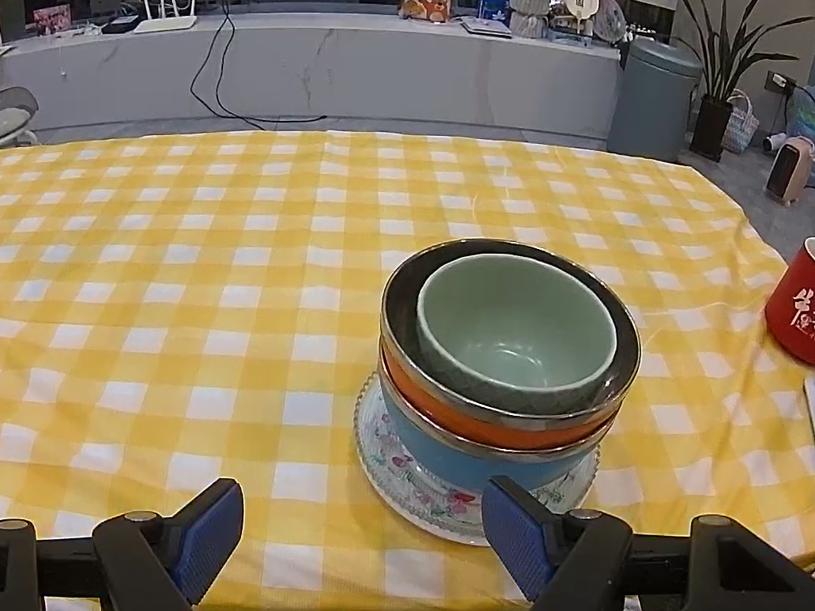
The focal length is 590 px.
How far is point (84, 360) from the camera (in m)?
0.390
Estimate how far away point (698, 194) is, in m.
0.646
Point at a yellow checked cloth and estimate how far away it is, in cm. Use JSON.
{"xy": [106, 329], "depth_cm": 41.5}
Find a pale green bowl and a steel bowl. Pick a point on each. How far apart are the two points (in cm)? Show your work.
Pale green bowl: pixel (515, 336), depth ≈ 30.1 cm
Steel bowl: pixel (400, 339), depth ≈ 25.7 cm
Gap across the image ≈ 6.3 cm
Depth gap = 30.1 - 25.7 = 4.4 cm
Total distance = √(gap across the image² + depth gap²) = √(6.3² + 4.4²) = 7.7 cm
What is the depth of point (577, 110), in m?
1.720
